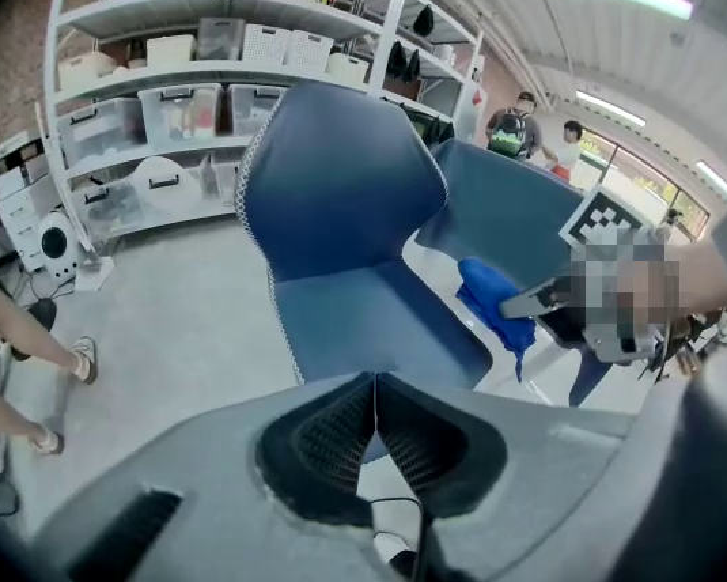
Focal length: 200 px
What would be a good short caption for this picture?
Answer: Blue chairs in a busy workshop
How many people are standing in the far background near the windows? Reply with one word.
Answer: Two
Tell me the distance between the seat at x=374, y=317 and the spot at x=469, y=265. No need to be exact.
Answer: approximately 22 cm
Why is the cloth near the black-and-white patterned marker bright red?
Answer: It's actually blue.
